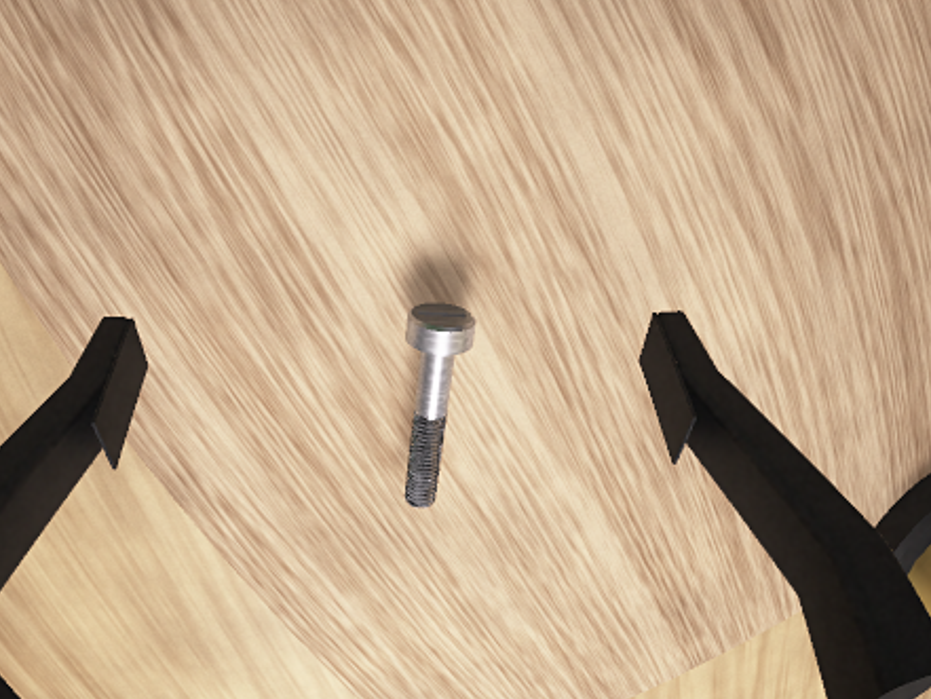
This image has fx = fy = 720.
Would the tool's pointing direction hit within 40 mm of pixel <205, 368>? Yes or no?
no
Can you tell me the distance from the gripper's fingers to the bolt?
56 mm
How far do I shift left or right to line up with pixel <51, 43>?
94 mm to the left
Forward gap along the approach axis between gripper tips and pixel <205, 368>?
49 mm
